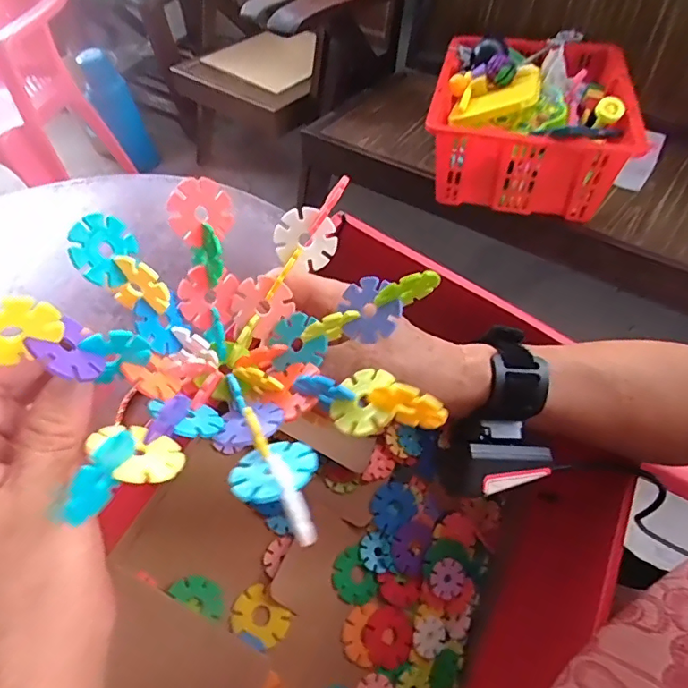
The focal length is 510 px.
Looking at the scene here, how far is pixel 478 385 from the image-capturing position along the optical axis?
281 mm

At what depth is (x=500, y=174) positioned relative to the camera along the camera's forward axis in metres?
0.85

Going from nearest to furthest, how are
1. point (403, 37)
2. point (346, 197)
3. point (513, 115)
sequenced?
point (513, 115)
point (346, 197)
point (403, 37)

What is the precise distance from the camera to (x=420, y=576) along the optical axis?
1.383ft

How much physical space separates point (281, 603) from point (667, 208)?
99.4cm

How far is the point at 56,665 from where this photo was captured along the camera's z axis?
0.17 metres

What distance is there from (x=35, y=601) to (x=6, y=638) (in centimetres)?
1.2

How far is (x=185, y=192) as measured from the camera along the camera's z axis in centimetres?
23.8

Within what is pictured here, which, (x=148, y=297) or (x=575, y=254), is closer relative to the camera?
(x=148, y=297)

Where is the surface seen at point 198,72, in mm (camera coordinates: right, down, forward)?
(-377, -702, 1306)

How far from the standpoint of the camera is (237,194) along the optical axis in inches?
27.29

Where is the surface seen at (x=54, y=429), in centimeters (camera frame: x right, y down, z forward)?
(-10.8, 3.2, 18.8)

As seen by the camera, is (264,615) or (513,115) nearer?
(264,615)

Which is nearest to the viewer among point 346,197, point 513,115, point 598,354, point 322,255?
point 322,255

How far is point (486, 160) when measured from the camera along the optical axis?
833mm

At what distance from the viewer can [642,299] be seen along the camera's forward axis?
34.92 inches

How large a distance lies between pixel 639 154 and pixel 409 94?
0.61 meters

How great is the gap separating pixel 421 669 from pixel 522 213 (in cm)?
73.7

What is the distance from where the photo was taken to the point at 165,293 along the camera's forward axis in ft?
0.74

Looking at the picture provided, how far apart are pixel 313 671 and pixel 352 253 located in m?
0.31

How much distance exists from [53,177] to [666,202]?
1315 millimetres

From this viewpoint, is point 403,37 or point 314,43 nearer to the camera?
point 314,43

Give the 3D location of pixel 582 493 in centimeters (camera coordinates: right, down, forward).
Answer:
(16.5, 10.4, 35.3)
